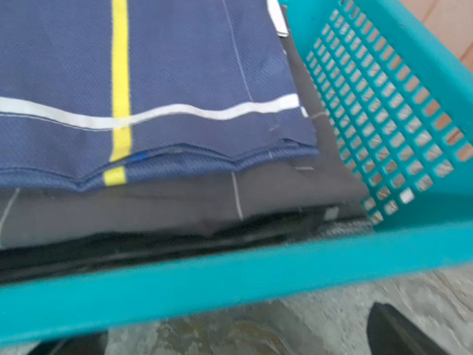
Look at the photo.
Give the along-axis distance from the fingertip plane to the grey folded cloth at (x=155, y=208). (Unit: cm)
4.9 cm.
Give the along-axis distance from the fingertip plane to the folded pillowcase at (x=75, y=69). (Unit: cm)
10.0 cm.
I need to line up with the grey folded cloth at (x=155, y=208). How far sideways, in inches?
Left by 1.7 in.
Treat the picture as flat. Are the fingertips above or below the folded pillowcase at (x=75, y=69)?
Below.
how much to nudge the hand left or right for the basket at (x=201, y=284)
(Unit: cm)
Left by 1.3 cm.
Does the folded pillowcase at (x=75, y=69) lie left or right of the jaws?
Left.
